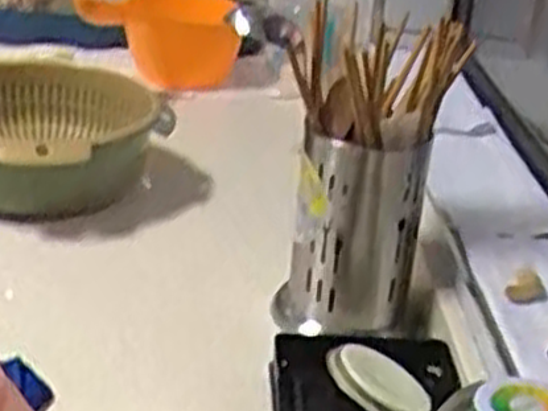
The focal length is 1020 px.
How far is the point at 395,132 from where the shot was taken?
757 mm

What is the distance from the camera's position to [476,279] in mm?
748

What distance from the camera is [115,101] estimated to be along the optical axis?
1011mm

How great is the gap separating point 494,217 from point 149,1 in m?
0.65

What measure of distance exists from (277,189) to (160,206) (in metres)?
0.30

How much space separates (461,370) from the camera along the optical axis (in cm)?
70.9

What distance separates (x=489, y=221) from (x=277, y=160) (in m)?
0.46

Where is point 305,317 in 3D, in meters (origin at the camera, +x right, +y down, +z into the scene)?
(0.025, 0.090, 0.814)

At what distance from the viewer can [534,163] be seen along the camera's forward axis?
0.94 meters

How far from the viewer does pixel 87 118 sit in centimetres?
97.5

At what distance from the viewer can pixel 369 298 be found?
813 millimetres

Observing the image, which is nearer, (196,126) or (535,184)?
(535,184)

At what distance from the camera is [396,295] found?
0.81 meters

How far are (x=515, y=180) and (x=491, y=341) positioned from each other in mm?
257

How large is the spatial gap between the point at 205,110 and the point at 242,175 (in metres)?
0.14

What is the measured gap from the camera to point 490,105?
42.99 inches

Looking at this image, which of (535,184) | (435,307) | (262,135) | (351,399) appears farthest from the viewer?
(262,135)

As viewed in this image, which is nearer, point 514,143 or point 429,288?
point 429,288

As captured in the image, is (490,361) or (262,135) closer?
(490,361)

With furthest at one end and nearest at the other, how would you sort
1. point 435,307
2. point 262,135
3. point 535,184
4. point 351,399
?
point 262,135 → point 535,184 → point 435,307 → point 351,399

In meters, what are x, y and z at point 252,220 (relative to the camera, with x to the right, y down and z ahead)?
(-0.026, 0.018, 1.284)

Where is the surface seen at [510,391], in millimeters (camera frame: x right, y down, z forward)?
(111, 87, 470)

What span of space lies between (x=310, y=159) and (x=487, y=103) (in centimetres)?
39.7
